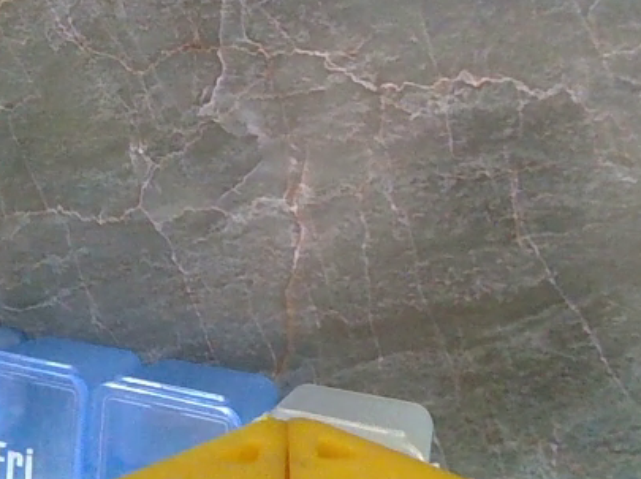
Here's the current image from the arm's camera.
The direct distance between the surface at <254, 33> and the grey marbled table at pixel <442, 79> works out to 3.6 centimeters.
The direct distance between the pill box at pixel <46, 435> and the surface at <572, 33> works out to 11.4 centimeters.
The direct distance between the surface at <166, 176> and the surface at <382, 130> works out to 4.3 centimeters.
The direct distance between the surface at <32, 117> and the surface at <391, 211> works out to 7.8 centimeters.
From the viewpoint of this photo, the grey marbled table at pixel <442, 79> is 10.6 centimeters away.
